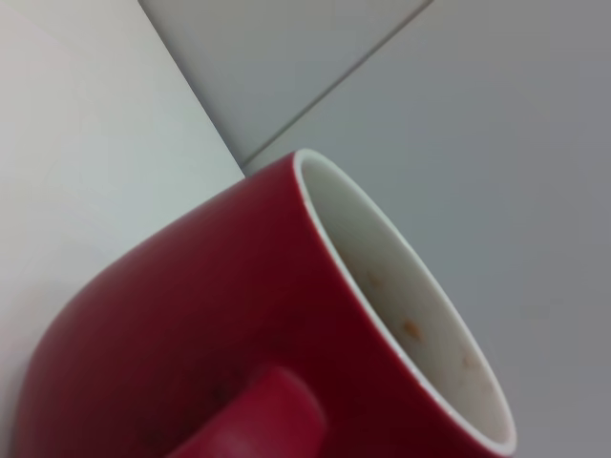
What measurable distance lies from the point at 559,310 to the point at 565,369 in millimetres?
36

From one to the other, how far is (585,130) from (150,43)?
268 mm

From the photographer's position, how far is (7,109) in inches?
7.11

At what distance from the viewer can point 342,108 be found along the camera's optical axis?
36.9 cm

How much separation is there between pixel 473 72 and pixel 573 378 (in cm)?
19.2

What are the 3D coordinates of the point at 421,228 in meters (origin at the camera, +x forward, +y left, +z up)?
(0.362, -0.069, 0.001)

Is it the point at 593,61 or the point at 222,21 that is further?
the point at 222,21

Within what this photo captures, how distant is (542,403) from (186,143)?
26.0 centimetres

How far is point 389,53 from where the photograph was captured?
0.358 meters

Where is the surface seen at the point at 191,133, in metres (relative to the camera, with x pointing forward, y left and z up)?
(0.332, 0.069, 0.056)

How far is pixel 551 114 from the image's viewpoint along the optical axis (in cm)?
34.1

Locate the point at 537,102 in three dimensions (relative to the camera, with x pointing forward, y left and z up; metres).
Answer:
(0.342, -0.132, 0.075)

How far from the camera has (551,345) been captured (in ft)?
1.149

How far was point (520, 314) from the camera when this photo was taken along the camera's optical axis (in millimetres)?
354

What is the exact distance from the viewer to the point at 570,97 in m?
0.337

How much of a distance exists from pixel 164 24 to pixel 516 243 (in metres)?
0.278

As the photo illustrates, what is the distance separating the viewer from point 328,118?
372 millimetres

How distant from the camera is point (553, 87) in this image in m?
0.339

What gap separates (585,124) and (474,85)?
6.7cm
